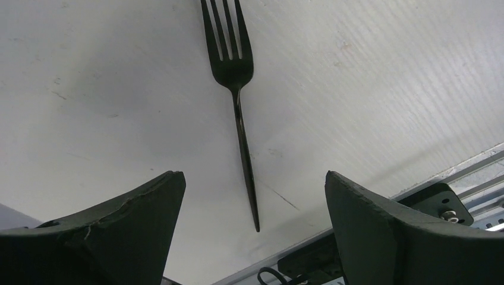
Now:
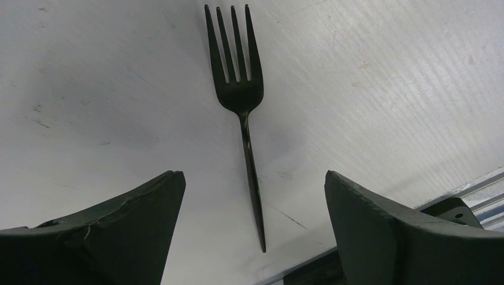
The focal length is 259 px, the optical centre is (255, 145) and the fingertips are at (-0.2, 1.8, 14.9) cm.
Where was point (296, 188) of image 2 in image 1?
[287, 166]
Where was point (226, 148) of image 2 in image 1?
[220, 123]
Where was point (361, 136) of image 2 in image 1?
[345, 116]
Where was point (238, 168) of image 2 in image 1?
[231, 143]
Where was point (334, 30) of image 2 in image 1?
[315, 12]
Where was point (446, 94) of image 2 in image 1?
[423, 75]
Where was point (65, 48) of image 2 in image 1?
[82, 26]
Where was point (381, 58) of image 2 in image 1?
[360, 40]
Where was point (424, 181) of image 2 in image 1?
[410, 165]
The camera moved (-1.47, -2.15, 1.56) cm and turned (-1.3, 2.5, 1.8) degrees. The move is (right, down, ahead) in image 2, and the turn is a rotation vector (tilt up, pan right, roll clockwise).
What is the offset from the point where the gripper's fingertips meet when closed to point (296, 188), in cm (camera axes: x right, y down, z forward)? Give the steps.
Match in image 1: (287, 166)
Lens distortion: small
Without the rotation = (287, 166) rotated by (1.3, -2.5, -1.8) degrees = (276, 159)
Parallax in y = 159 - 188 = -29 px
Pixels from centre = 159 - 145 = 14 px
Depth = (focal length × move down - pixels from centre × move ahead) / parallax = (259 × (-2.15) - 14 × 1.56) / (-29) = (-556.85 - 21.84) / (-29) = -578.69 / (-29) = 20.0 cm
Right of the camera = (x - centre x) × depth / focal length = (296 - 255) × 20.0 / 259 = 3.2 cm
Down from the camera = (y - centre y) × depth / focal length = (188 - 145) × 20.0 / 259 = 3.3 cm
From the fingertips = (right, down, depth) - fingertips = (3.2, 3.3, 20.0) - (-0.2, 1.8, 14.9) = (3.4, 1.5, 5.1) cm
Between the fingers? no
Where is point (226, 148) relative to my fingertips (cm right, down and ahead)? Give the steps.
Match in image 1: (220, 123)
Lens distortion: small
Without the rotation = (220, 123) rotated by (1.3, -2.5, -1.8) degrees = (208, 118)
Parallax in y = 118 - 148 = -30 px
Pixels from centre = 118 - 145 = -27 px
Depth = (focal length × move down - pixels from centre × move ahead) / parallax = (259 × (-2.15) - (-27) × 1.56) / (-30) = (-556.85 - (-42.12)) / (-30) = -514.73 / (-30) = 17.2 cm
Right of the camera = (x - centre x) × depth / focal length = (226 - 255) × 17.2 / 259 = -1.9 cm
Down from the camera = (y - centre y) × depth / focal length = (148 - 145) × 17.2 / 259 = 0.2 cm
From the fingertips = (right, down, depth) - fingertips = (-1.9, 0.2, 17.2) - (-0.2, 1.8, 14.9) = (-1.7, -1.6, 2.3) cm
Between the fingers? no
